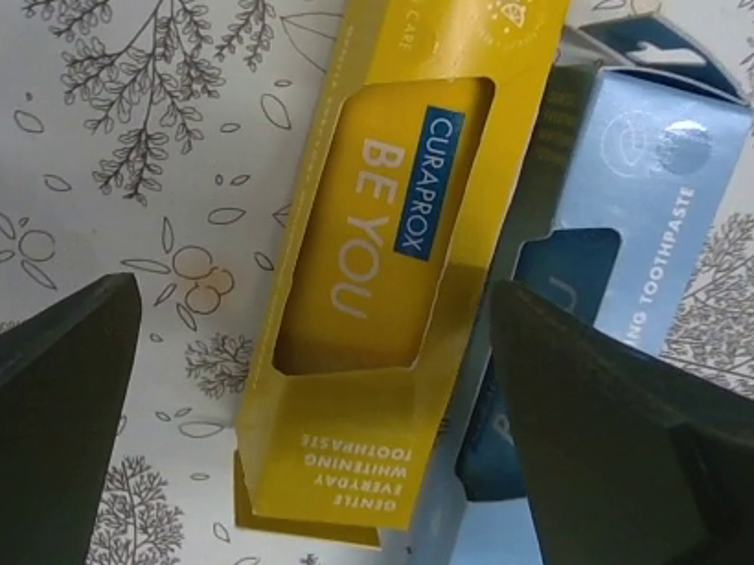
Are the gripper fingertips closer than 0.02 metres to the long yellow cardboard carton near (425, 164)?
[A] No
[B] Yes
[A] No
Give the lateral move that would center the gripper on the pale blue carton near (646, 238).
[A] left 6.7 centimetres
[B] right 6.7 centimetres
[B] right 6.7 centimetres
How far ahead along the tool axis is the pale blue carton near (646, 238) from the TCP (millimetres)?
6 millimetres
